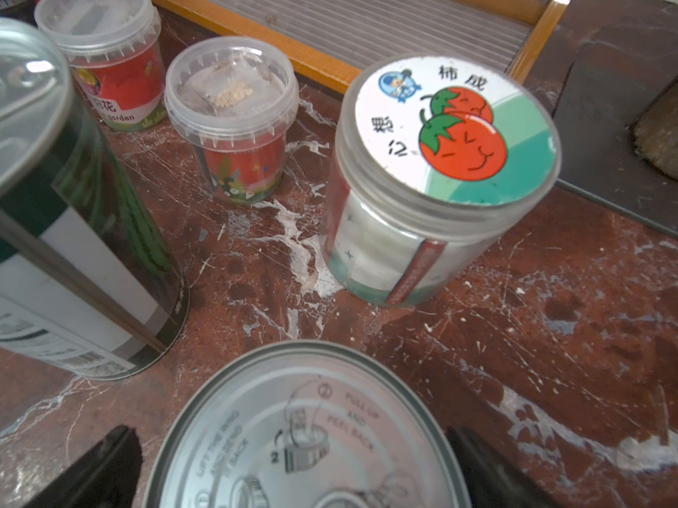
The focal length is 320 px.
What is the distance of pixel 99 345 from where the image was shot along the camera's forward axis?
11.1 cm

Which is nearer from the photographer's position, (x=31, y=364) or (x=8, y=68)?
(x=8, y=68)

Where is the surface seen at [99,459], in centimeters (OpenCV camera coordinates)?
(-6.3, 5.1, 7.5)

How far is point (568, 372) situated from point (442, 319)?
66 mm

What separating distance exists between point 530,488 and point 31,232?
0.124 m

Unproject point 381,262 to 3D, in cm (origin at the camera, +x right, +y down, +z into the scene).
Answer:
(1.8, 0.4, 14.9)

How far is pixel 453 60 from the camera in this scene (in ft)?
0.496

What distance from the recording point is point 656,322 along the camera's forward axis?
8.29 inches

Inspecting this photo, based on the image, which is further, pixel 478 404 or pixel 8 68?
pixel 478 404

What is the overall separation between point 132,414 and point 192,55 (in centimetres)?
17.5

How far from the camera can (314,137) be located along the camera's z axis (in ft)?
0.787

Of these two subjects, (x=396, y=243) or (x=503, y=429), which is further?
(x=503, y=429)

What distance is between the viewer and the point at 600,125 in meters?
0.281

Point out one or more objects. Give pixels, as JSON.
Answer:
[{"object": "tin can", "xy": [309, 464]}]

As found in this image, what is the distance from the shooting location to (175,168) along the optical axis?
0.682 feet

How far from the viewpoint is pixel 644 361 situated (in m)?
0.199

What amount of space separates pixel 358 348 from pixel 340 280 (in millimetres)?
36

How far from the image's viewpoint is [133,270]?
10.8cm
